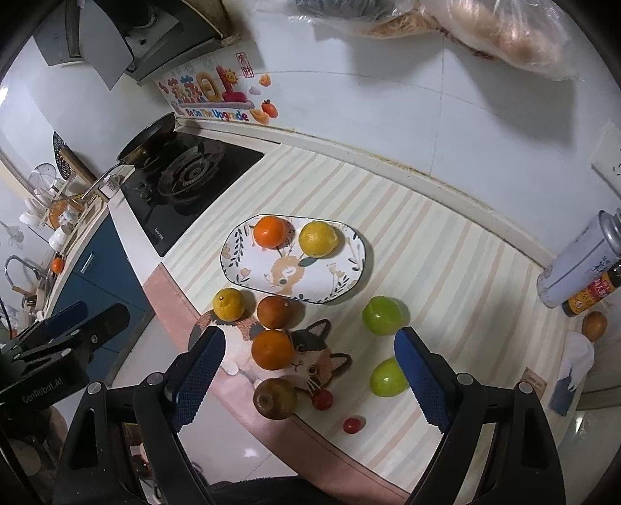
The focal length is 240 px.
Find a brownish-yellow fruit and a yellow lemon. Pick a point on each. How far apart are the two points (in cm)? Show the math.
Brownish-yellow fruit: at (274, 309), depth: about 36.1 cm
Yellow lemon: at (318, 239), depth: about 38.7 cm
Gap in the image plane: about 12.8 cm
Depth gap = 38.7 - 36.1 = 2.6 cm
Total distance = sqrt(gap in the image plane^2 + depth gap^2) = sqrt(12.8^2 + 2.6^2) = 13.1 cm
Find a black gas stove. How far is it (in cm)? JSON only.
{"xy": [167, 192], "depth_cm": 60.6}
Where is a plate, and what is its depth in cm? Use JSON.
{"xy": [283, 270], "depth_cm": 43.5}
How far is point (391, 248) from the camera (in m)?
0.417
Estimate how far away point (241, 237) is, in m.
0.484
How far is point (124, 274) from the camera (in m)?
1.088
